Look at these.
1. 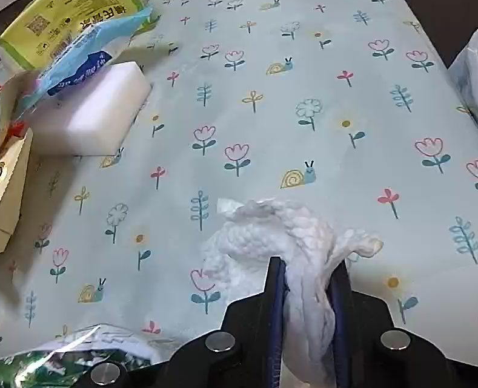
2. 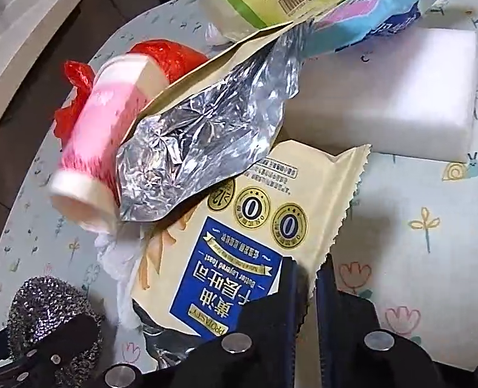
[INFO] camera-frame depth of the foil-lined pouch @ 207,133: 14.9 cm.
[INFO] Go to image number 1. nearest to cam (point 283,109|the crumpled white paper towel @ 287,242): The crumpled white paper towel @ 287,242.
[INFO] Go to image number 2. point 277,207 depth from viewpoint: 13.4 cm.
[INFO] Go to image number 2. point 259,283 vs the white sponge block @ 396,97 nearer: Point 259,283.
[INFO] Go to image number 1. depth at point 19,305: 21.7 cm.
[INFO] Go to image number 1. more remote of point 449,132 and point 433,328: Point 449,132.
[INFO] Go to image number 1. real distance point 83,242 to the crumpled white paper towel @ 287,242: 15.8 cm.
